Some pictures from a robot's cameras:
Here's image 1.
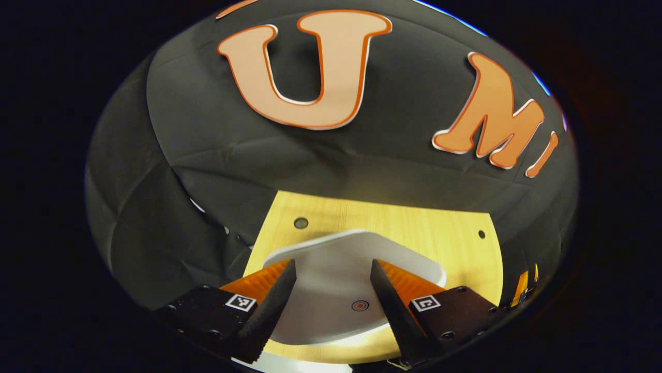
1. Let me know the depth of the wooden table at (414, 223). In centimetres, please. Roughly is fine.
About 64 cm.
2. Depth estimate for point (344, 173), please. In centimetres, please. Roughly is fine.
About 49 cm.
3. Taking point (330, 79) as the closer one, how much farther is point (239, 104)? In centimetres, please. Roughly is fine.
About 8 cm.
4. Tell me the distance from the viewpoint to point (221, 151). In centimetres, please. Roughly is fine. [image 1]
About 41 cm.
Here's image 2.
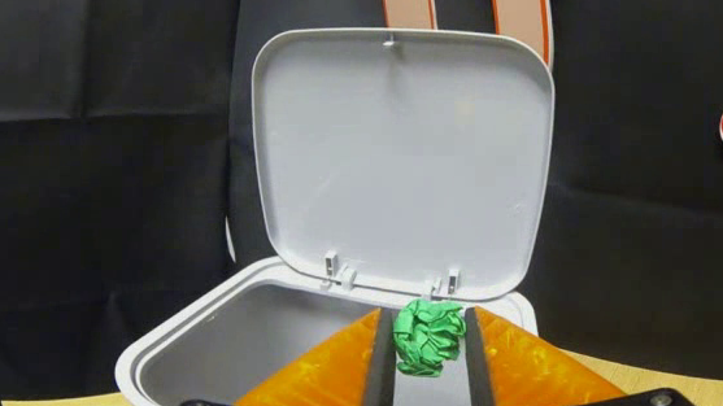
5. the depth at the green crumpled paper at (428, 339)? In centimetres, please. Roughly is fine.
About 14 cm.
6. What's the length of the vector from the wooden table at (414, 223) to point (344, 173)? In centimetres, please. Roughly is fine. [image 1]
About 41 cm.
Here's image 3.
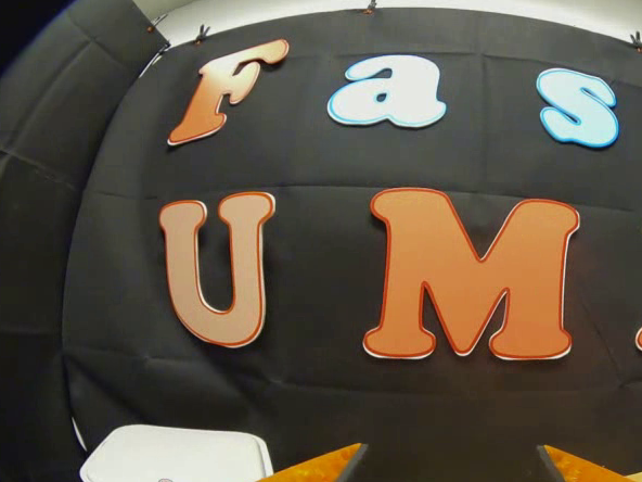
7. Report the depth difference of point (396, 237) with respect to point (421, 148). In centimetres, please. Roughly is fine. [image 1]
About 25 cm.
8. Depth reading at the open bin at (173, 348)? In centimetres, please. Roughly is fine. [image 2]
About 23 cm.
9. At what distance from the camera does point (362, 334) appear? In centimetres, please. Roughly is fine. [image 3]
About 58 cm.
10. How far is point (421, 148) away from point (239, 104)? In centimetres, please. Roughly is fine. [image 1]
About 46 cm.
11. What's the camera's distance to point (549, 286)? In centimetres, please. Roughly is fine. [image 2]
About 50 cm.
